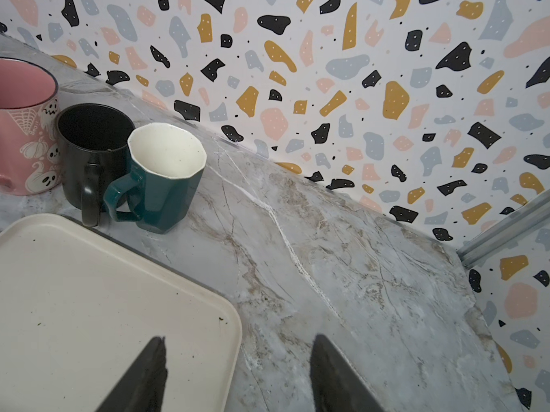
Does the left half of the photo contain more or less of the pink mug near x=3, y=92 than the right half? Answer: more
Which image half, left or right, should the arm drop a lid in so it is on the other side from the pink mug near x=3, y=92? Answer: right
